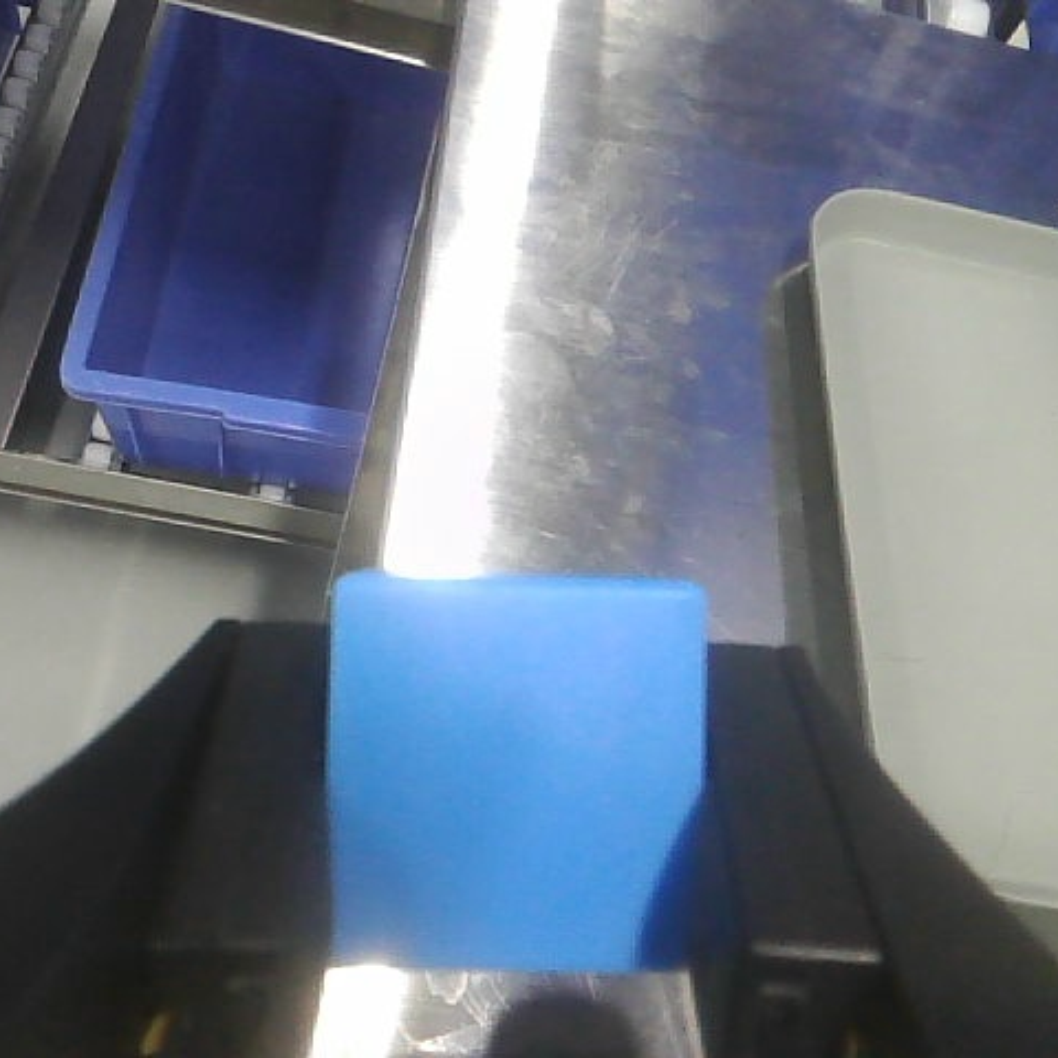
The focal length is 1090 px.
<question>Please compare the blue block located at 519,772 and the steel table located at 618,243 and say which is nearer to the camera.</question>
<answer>The blue block.</answer>
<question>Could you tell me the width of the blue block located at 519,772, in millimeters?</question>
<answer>34 millimeters.</answer>
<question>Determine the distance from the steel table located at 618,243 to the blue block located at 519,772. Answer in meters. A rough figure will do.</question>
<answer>0.30 meters.</answer>
